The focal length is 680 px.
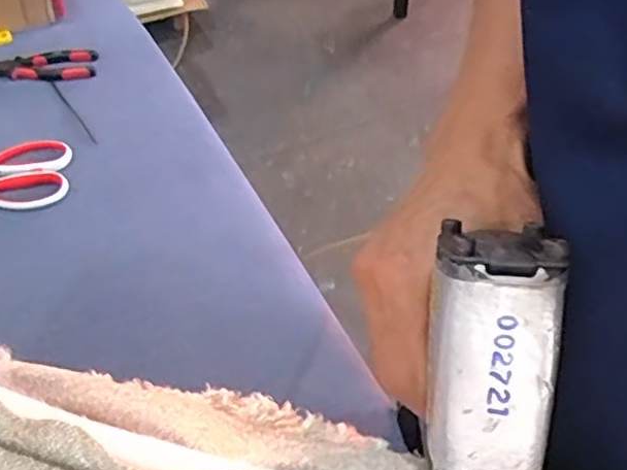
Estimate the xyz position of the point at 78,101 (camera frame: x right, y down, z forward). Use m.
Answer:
(-0.286, -0.163, 0.800)

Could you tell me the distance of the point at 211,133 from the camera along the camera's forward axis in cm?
78.0

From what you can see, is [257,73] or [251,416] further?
[257,73]

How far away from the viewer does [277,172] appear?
1.815m

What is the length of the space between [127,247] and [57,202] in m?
0.096

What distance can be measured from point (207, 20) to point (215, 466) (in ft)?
7.154

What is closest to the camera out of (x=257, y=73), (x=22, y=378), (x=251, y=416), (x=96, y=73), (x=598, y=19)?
(x=598, y=19)

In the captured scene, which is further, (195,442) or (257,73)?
(257,73)

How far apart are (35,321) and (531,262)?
0.471 metres

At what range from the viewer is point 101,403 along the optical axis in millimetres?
342

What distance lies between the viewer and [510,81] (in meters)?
0.328

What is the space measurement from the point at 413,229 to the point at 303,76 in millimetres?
1886

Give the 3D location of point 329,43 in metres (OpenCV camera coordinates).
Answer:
(0.048, -0.634, 2.256)

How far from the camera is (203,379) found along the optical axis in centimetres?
56.3

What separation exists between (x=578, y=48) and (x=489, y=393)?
0.407ft

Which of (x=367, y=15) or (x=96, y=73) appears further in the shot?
(x=367, y=15)

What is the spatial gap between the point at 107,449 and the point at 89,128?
1.771 feet

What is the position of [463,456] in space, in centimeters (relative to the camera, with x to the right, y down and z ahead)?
(5.4, 8.1, 25.8)

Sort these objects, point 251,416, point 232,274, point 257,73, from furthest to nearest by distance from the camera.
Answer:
point 257,73
point 232,274
point 251,416

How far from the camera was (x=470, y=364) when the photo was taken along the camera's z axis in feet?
0.819

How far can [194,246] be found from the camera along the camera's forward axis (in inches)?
26.26

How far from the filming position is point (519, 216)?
29.6 cm

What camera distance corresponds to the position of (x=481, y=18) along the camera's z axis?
1.210 feet
